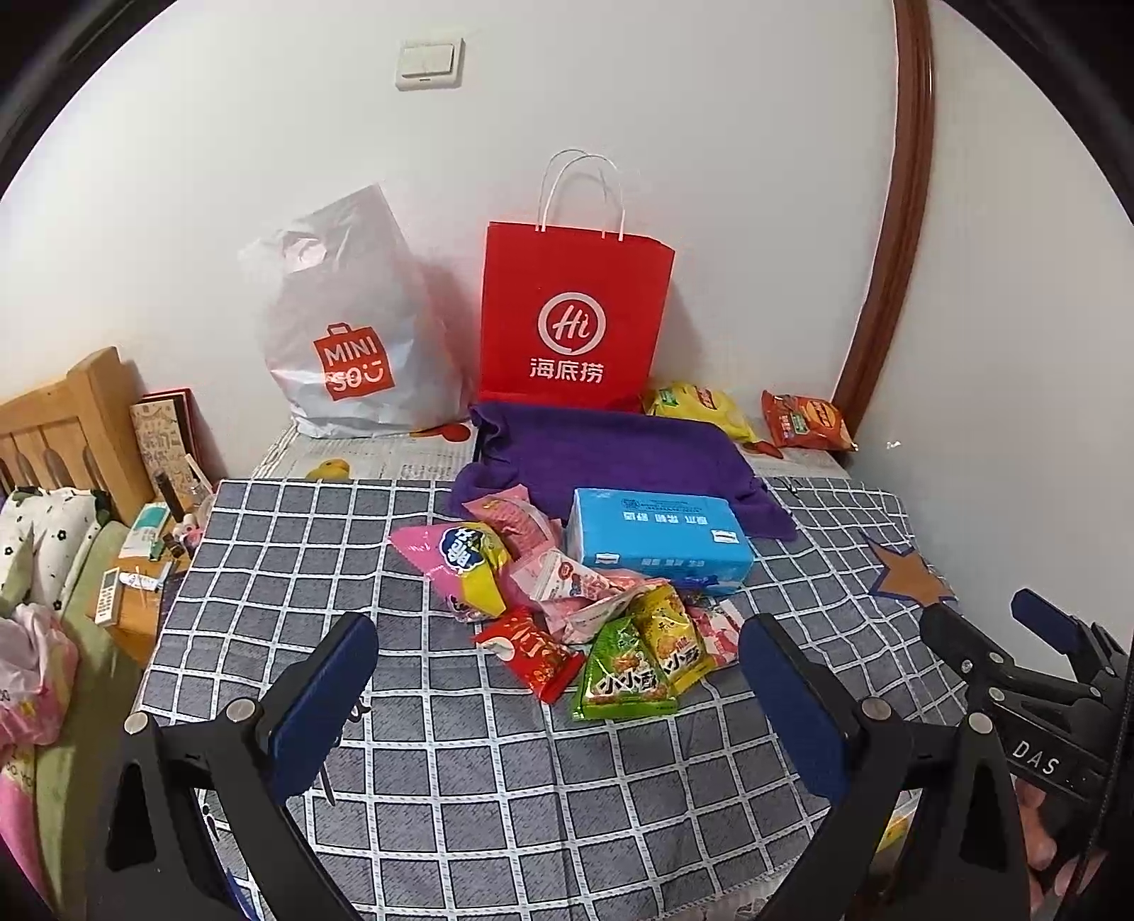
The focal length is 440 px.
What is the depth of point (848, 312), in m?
0.64
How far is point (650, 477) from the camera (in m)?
0.53
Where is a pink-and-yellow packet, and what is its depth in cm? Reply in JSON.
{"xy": [461, 560], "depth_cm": 31.5}
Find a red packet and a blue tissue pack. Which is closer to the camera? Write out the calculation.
Red packet: at (532, 652), depth: about 29.3 cm
Blue tissue pack: at (658, 543), depth: about 35.8 cm
Comparison: 29.3 < 35.8
Answer: red packet
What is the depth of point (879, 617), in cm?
36.7
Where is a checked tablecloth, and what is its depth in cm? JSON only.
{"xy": [497, 780], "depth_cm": 23.7}
